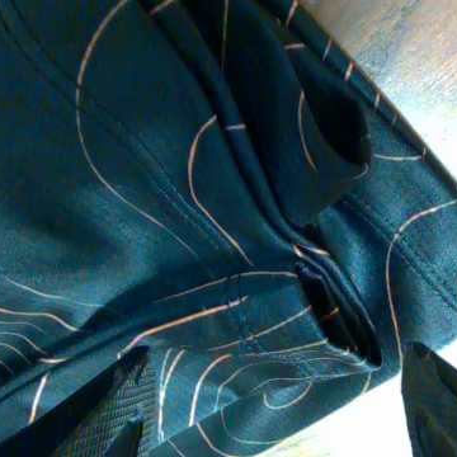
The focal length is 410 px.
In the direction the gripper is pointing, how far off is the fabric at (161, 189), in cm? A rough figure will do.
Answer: 2 centimetres.
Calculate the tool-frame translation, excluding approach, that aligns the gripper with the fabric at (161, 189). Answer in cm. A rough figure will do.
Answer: 3 centimetres left, 4 centimetres up.
